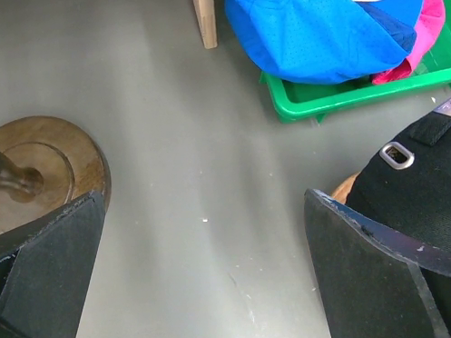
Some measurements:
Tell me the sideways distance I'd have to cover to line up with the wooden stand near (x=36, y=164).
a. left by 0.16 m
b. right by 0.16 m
a
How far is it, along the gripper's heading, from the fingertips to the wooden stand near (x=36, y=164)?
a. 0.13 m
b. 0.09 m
a
